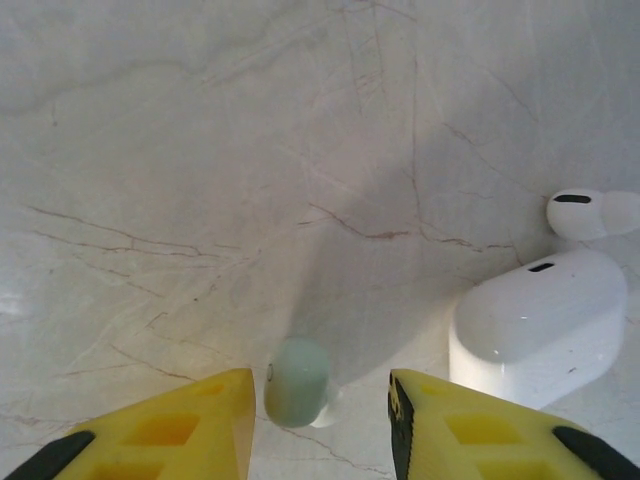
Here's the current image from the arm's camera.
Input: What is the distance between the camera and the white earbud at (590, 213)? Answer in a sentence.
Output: Measured from the camera, the white earbud at (590, 213) is 10.9 centimetres away.
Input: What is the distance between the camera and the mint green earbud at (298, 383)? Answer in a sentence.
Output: Measured from the camera, the mint green earbud at (298, 383) is 9.2 centimetres away.
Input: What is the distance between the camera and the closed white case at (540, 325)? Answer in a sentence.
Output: Measured from the camera, the closed white case at (540, 325) is 10.4 centimetres away.
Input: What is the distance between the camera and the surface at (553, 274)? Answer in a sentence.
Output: Measured from the camera, the surface at (553, 274) is 10.8 centimetres away.
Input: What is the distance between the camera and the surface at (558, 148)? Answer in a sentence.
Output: Measured from the camera, the surface at (558, 148) is 11.4 centimetres away.
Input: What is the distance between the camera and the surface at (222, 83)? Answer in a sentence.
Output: Measured from the camera, the surface at (222, 83) is 7.5 centimetres away.
